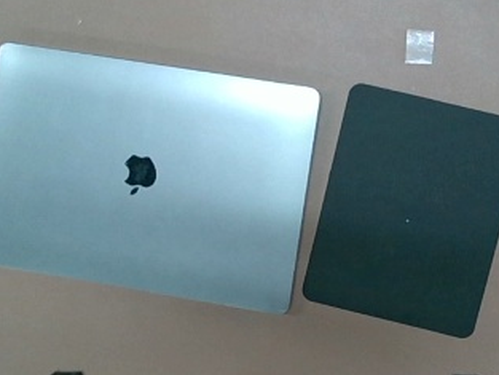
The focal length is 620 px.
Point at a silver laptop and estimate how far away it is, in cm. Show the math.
Position in the image: (141, 176)
Opposite edges: (128, 286), (161, 66)
Apparent span = √((161 − 128)² + (286 − 66)²) = 222 px
Actual span ≈ 20.7 cm
Depth = focal length × actual span ÷ apparent span = 620 × 20.7 ÷ 222 = 57.8 cm
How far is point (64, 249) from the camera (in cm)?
58.0
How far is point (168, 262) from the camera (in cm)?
57.3
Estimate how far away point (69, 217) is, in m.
0.576
